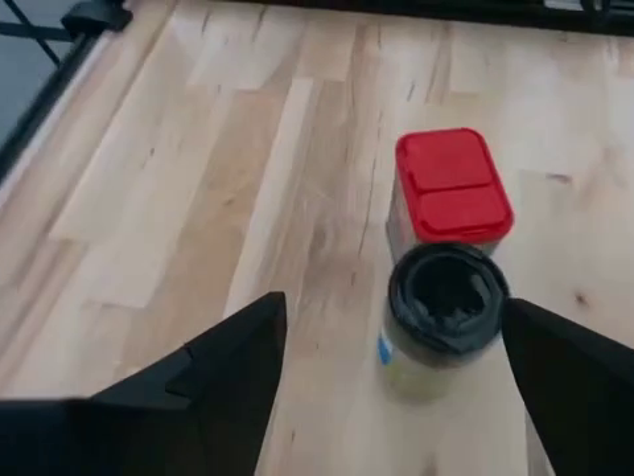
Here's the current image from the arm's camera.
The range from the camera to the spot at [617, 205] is 28.2 centimetres.
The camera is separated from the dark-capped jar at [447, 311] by 14.6 centimetres.
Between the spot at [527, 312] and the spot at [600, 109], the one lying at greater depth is the spot at [600, 109].
